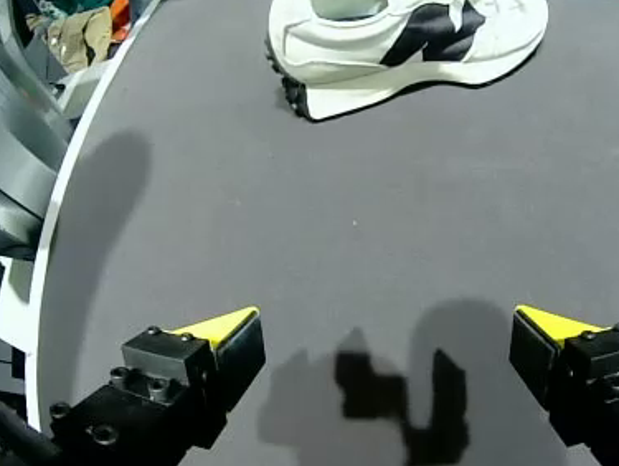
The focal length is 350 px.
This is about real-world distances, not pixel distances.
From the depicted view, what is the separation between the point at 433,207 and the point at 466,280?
6.0 cm

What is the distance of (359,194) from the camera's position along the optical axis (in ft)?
0.874

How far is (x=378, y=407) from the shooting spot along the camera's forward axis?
209 mm

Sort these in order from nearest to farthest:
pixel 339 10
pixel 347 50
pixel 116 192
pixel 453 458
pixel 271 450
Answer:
pixel 453 458 < pixel 271 450 < pixel 347 50 < pixel 339 10 < pixel 116 192

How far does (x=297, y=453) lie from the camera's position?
0.687 feet

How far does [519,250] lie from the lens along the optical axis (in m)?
0.221

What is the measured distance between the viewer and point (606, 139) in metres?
0.228

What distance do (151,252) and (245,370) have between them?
0.701ft

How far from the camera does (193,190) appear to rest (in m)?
0.304

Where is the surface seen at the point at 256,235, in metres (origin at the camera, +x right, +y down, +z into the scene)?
(-0.042, 0.002, 0.274)

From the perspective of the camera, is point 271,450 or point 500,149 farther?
point 500,149

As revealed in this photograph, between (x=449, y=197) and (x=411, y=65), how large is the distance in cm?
11.6

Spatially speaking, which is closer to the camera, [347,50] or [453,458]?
[453,458]

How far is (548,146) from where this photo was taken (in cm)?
24.1

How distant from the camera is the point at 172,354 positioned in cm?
8.4

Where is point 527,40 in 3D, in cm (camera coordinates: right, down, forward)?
(19.2, -17.4, 23.7)

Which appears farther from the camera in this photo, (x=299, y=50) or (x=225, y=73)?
(x=225, y=73)

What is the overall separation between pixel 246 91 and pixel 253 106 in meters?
0.025

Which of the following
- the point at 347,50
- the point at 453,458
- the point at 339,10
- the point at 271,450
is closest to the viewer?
the point at 453,458

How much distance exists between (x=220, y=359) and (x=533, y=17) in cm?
35.8

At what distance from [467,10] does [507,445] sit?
1.092ft

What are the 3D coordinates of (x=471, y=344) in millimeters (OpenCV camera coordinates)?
(104, 78, 209)

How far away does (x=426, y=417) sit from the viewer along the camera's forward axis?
199 millimetres
